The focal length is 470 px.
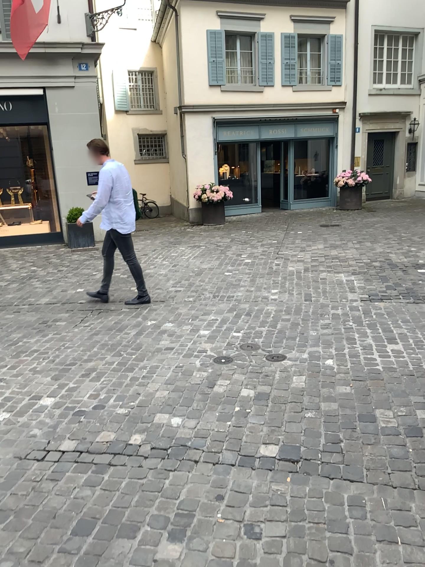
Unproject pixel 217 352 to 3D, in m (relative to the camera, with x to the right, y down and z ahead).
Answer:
(0.04, 0.62, 3.93)

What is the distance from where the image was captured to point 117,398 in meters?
3.26

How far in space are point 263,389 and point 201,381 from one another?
469 millimetres

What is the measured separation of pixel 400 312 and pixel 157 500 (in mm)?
3247

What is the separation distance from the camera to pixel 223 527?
81.6 inches

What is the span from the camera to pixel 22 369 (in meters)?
3.79

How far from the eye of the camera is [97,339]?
435 centimetres

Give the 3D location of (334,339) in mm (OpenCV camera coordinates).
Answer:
(1055, 530, 4062)

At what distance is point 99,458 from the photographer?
104 inches

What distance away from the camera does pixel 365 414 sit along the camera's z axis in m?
2.90

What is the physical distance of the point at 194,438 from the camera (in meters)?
2.77

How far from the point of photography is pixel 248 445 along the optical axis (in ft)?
8.79

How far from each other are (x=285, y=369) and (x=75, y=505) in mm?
1799

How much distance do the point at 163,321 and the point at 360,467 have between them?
2.69m

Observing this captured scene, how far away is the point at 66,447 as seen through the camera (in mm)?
2748

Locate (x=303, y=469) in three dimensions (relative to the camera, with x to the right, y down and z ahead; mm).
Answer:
(477, 999, 2455)

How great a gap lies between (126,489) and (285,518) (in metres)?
0.80
